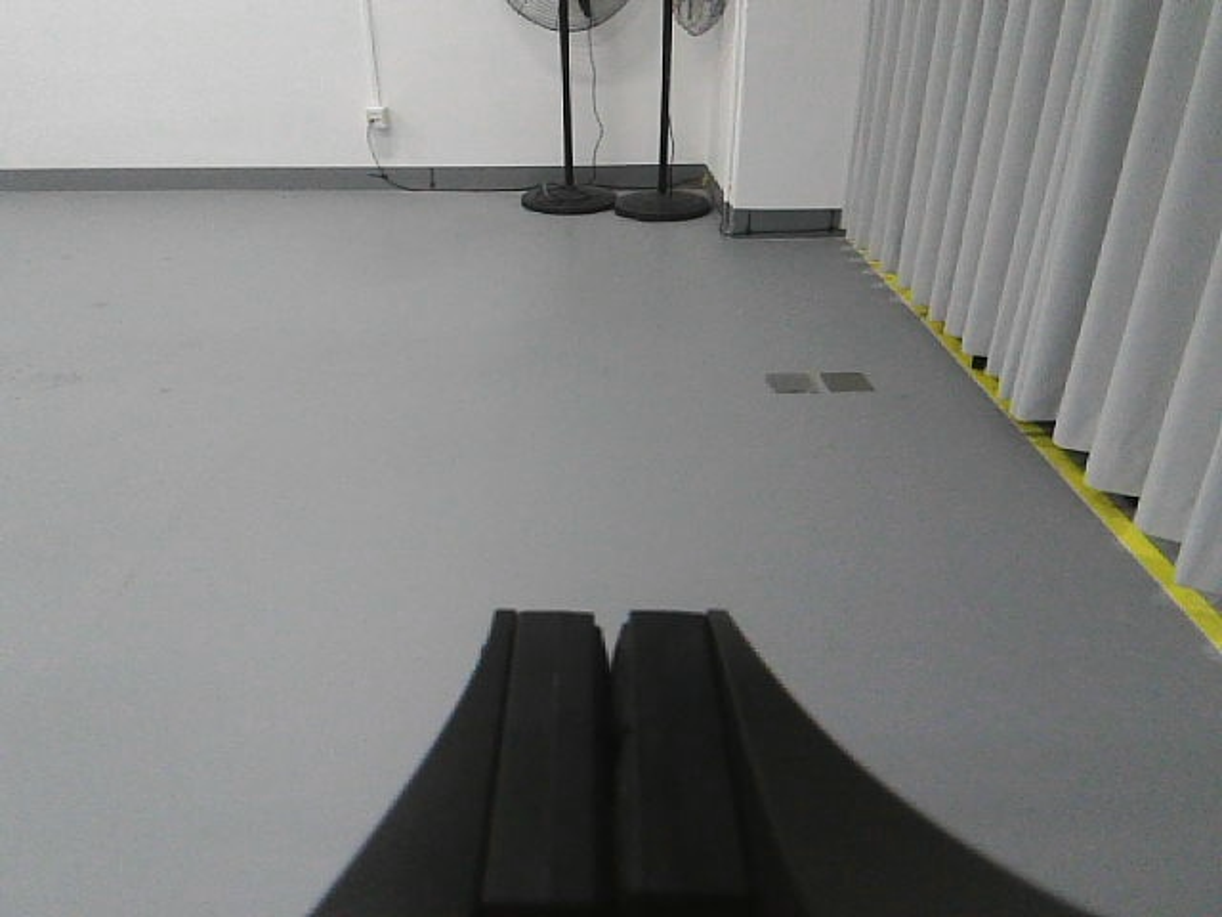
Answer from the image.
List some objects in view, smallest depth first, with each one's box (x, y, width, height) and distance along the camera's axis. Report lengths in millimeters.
1. white curtain: [846, 0, 376, 592], 2048 mm
2. white wall outlet: [365, 105, 25, 25], 4079 mm

